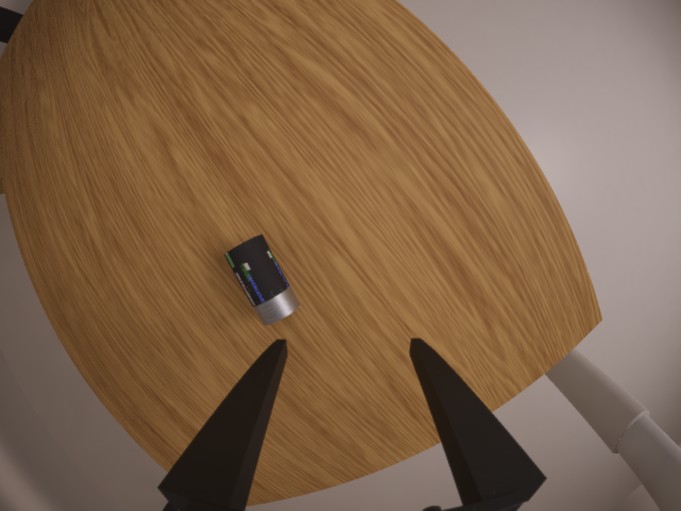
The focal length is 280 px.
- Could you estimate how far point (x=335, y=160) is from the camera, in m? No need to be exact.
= 0.20
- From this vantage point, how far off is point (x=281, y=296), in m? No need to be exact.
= 0.20
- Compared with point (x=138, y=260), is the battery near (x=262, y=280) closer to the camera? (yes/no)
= Yes
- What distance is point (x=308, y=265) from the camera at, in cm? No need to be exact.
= 22
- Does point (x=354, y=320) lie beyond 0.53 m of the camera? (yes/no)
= No
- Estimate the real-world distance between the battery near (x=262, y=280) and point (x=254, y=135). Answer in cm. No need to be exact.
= 11
